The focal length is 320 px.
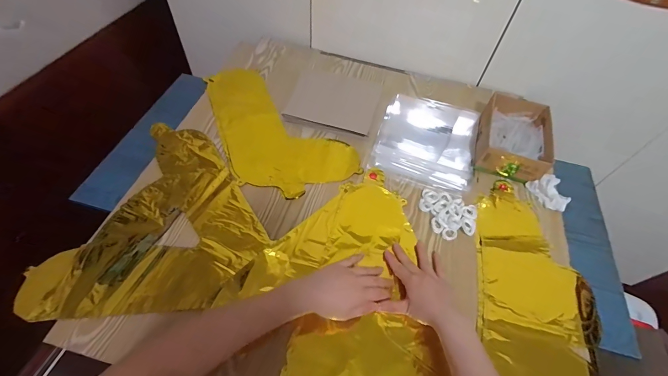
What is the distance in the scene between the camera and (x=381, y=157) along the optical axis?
680 mm

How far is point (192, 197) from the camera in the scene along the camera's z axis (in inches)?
23.22

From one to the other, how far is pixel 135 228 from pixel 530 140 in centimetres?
79.2

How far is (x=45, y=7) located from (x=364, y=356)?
1109mm

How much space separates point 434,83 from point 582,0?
1.092ft

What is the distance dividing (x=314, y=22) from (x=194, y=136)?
42.9 centimetres

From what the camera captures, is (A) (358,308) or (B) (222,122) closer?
(A) (358,308)

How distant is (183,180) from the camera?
23.93 inches

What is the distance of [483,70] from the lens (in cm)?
82.9

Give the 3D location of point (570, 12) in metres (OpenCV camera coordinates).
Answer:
(0.511, -0.380, 0.699)

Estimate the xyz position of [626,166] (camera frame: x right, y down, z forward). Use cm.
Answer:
(124.2, -9.0, 137.5)

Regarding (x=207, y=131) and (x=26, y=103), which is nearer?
(x=207, y=131)

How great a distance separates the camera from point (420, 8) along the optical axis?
0.749 m

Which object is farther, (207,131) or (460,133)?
(460,133)

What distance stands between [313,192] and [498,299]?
36.2 cm

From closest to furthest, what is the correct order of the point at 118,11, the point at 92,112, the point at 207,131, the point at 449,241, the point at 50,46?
the point at 449,241 → the point at 207,131 → the point at 50,46 → the point at 92,112 → the point at 118,11

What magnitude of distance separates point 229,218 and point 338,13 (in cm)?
56.8

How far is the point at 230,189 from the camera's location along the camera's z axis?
60.5 centimetres

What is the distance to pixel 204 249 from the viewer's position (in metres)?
0.534

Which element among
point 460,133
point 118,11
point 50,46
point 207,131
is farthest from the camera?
point 118,11

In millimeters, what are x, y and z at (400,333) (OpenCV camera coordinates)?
(101, 220, 490)

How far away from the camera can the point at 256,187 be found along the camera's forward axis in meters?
0.613

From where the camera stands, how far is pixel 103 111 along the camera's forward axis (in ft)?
3.309
